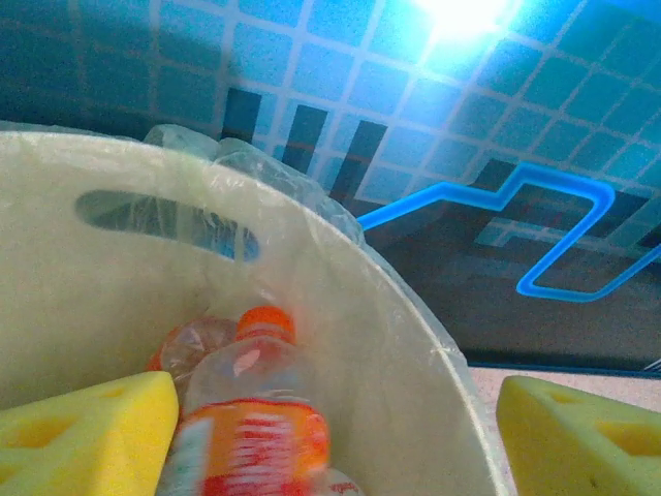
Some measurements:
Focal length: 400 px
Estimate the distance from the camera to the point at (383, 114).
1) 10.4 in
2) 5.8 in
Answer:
1
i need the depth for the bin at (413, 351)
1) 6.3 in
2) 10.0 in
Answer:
1
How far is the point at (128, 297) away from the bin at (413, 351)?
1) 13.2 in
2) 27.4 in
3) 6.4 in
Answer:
3
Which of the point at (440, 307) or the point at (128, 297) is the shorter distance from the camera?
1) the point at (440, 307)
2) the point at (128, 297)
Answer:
2
